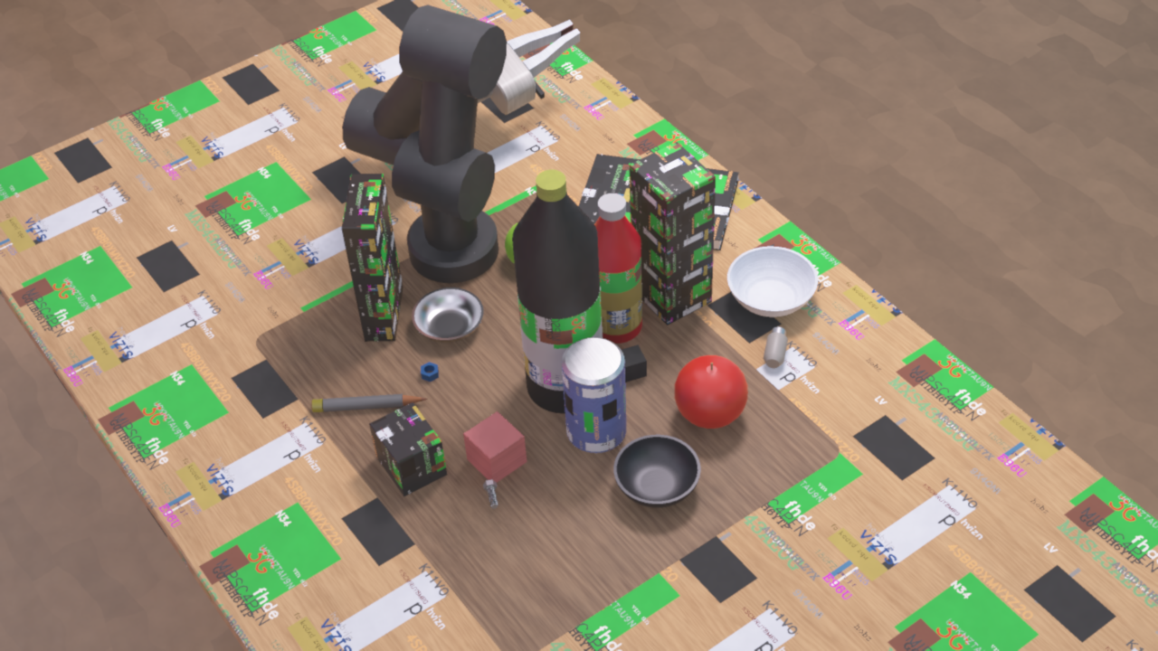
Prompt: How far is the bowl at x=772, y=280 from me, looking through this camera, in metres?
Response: Relative to the camera, the bowl at x=772, y=280 sits at a depth of 1.91 meters.

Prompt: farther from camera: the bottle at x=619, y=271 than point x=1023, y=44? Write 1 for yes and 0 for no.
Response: 0

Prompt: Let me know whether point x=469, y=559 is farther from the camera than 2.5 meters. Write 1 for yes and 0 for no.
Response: 0

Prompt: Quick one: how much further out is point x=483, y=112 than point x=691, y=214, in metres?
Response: In this image, point x=483, y=112 is behind point x=691, y=214 by roughly 0.38 meters.

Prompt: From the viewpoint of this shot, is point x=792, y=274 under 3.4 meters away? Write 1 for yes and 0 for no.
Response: 1

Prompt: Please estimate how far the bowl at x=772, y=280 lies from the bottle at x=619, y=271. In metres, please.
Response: The distance from the bowl at x=772, y=280 to the bottle at x=619, y=271 is 0.23 meters.

